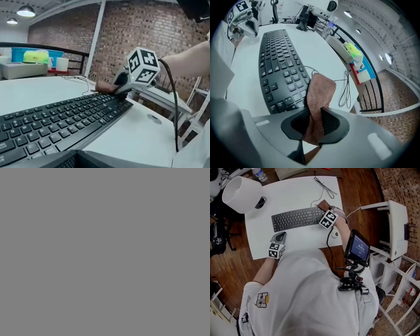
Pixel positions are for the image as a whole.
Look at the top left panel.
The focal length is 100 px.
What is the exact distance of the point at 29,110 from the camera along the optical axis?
0.146m

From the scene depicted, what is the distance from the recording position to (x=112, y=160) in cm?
7.2

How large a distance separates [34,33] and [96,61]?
4.411m

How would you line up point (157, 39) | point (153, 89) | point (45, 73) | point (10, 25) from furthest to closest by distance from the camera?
1. point (10, 25)
2. point (157, 39)
3. point (153, 89)
4. point (45, 73)

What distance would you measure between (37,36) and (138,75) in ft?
17.844

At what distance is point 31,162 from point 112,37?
236.2cm

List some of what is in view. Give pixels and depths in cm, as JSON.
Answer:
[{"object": "keyboard", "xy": [55, 124], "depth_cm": 14.6}]

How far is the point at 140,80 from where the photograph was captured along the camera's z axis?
29.7cm

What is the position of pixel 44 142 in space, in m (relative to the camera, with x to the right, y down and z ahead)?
(-0.083, 0.082, 0.101)

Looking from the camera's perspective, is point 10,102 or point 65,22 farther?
point 65,22

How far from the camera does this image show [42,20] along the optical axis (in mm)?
3629

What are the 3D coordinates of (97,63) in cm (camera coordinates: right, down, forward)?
(-18.0, -50.1, 236.1)

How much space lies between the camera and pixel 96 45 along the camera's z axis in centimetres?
232.7

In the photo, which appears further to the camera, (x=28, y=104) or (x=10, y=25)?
(x=10, y=25)

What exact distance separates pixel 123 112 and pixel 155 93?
1.082 meters

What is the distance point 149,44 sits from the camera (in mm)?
1815

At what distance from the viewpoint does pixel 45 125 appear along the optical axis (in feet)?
0.431

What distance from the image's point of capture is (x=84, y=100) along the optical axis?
27.7 centimetres
